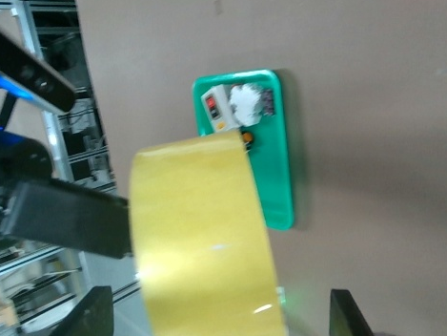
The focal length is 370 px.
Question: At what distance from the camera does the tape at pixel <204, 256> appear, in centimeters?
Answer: 13.5cm

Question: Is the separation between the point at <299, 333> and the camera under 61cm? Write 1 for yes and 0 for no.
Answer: 0

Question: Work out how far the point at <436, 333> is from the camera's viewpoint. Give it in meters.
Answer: 0.608m

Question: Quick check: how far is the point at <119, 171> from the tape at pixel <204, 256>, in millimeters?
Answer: 1305mm

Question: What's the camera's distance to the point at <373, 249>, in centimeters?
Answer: 66.0cm

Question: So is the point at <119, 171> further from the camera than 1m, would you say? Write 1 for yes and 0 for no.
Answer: 1

